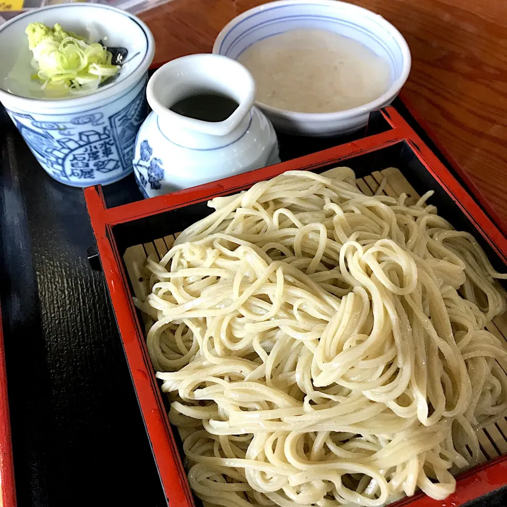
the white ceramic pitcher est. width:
8 cm
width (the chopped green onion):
5 cm
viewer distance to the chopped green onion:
40 cm
